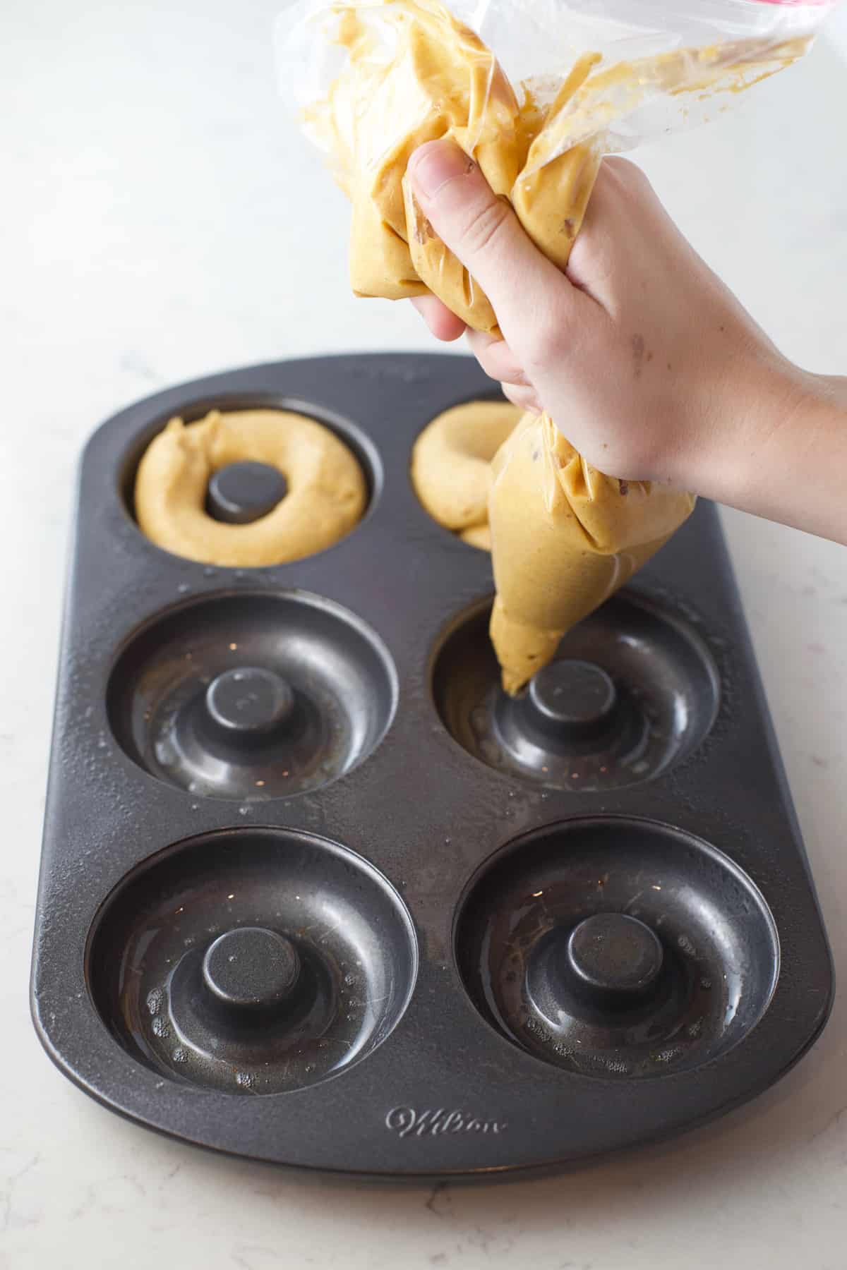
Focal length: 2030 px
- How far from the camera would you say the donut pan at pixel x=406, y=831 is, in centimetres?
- Approximately 54.6 centimetres.
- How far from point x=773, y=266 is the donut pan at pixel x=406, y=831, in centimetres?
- I get 35.6 centimetres.
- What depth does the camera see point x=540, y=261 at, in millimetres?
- Somewhere near 476 millimetres.
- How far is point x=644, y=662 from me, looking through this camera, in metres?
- Approximately 0.636 metres.
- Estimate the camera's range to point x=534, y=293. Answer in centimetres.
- Roughly 47.5 centimetres.
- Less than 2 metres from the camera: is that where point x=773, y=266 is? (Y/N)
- Y
